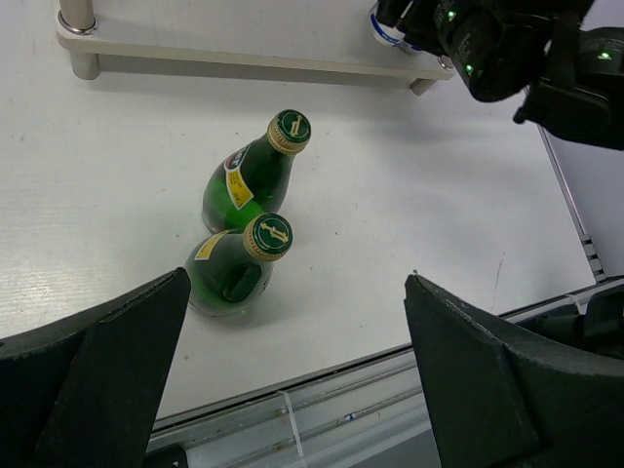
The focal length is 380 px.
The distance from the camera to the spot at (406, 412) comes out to 43.6 centimetres.
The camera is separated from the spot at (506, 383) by 7.3 centimetres.
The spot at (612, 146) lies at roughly 28.1 centimetres from the camera.
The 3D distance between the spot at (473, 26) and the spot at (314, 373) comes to 35.0 centimetres.
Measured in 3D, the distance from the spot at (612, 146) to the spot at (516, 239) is 35.0 centimetres.
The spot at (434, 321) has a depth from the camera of 11.6 centimetres.
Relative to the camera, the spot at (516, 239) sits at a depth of 60.8 centimetres.
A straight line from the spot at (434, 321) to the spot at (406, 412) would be 37.3 centimetres long.
